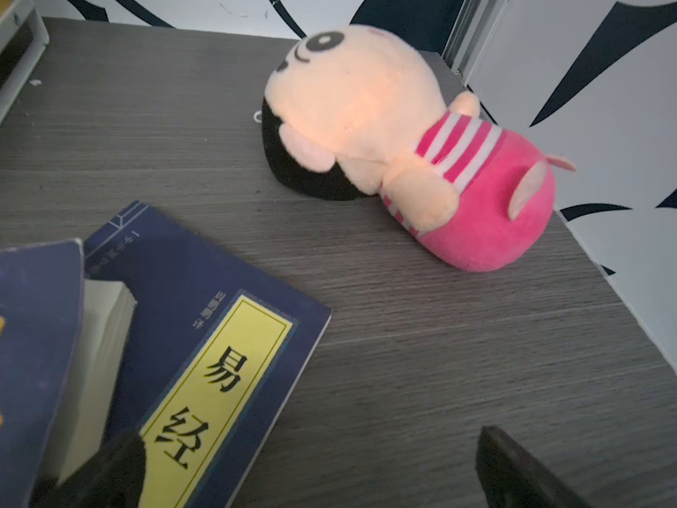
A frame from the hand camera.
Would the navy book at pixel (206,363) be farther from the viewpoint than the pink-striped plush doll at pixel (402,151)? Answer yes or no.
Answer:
No
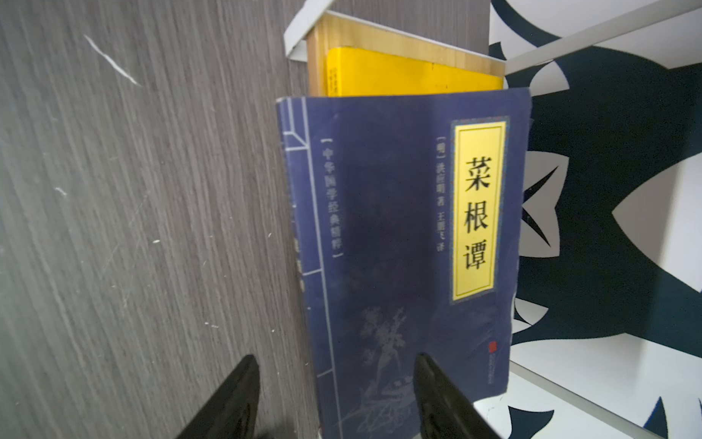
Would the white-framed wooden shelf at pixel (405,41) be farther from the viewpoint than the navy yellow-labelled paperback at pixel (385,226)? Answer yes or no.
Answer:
Yes
